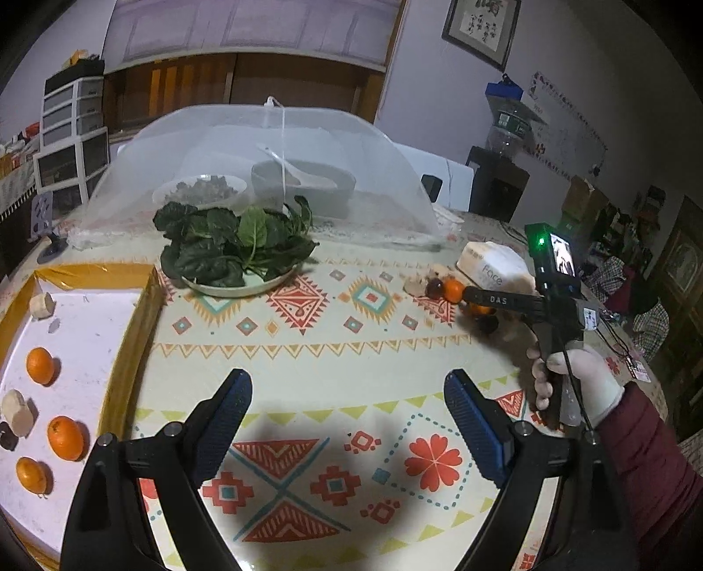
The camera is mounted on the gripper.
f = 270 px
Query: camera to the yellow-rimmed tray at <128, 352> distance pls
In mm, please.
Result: 164 mm
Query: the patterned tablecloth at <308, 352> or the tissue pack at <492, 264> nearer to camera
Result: The patterned tablecloth
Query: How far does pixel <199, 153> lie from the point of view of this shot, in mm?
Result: 382 mm
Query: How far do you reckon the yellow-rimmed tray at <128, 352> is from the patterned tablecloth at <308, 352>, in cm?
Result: 16.9 cm
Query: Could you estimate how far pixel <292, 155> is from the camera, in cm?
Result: 43.8 cm
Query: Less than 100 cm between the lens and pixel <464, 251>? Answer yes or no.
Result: Yes
